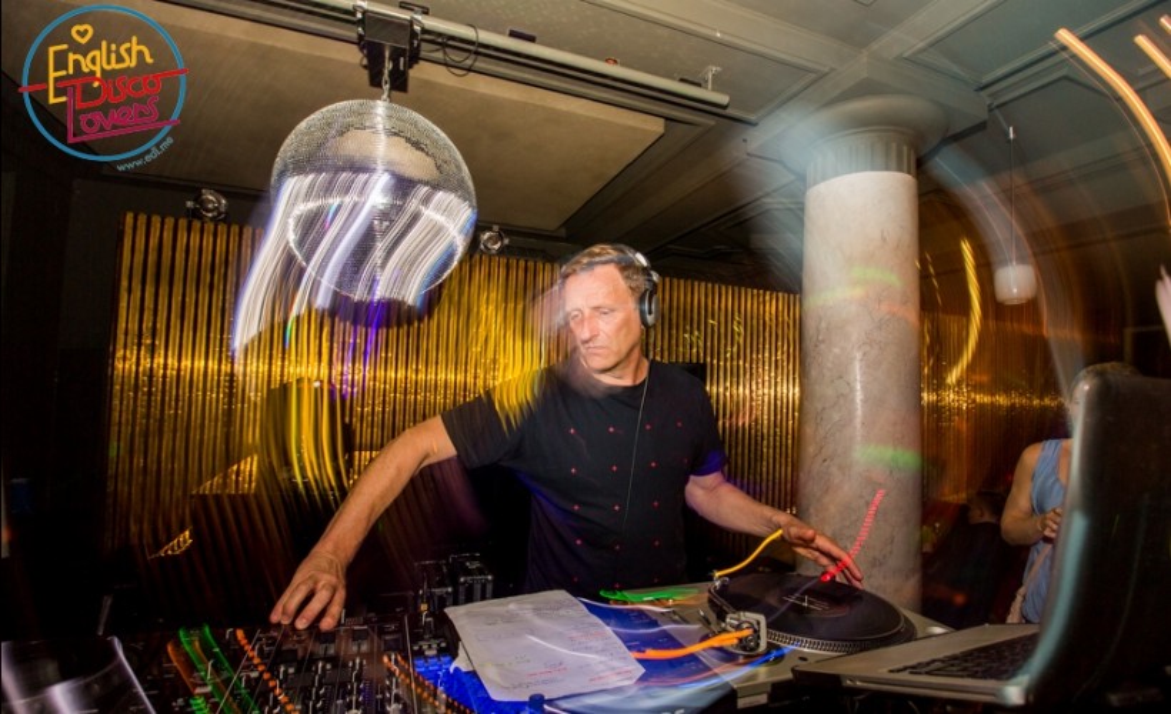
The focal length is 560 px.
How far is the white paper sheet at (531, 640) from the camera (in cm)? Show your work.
Opposite edges: (445, 610), (643, 672)
Real span ≈ 36.0 cm
Apparent span = √((643 − 445)² + (672 − 610)²) = 207 px
Distance = focal length × real span / apparent span = 560 × 36.0 / 207 = 97.4 cm
